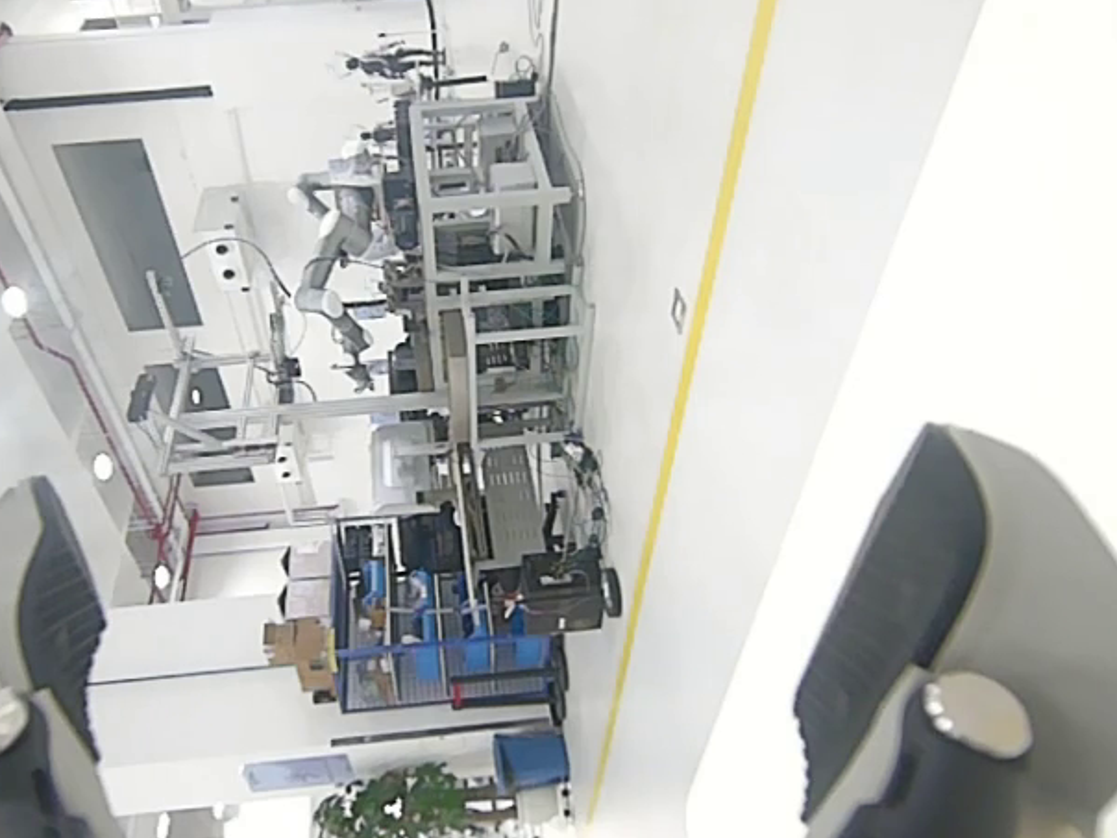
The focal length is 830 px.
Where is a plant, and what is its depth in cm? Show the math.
Pixel: (415, 801)
Edges: (317, 835), (462, 786)
Apparent size = √((462 - 317)² + (835 - 786)²) = 153 px
Real size ≈ 114.7 cm
Depth = focal length × real size / apparent size = 830 × 114.7 / 153 = 622.2 cm
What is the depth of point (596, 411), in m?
4.211
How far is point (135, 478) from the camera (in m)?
7.213
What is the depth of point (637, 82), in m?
3.015
